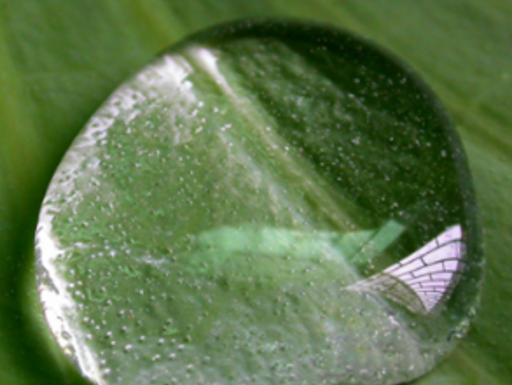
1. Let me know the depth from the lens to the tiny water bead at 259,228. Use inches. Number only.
1.3
